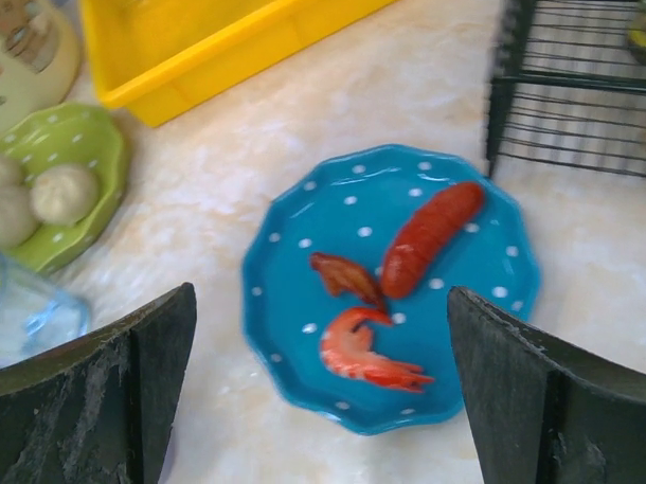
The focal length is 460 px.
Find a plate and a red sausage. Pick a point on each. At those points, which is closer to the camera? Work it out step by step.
Plate: at (340, 214), depth ≈ 34.5 cm
Red sausage: at (440, 218), depth ≈ 29.6 cm
Compare the depths: 29.6 < 34.5
Closer: red sausage
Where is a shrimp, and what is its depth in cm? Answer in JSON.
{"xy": [353, 361], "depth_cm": 28.6}
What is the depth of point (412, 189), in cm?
33.7
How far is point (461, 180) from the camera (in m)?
0.32
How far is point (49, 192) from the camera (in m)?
0.39
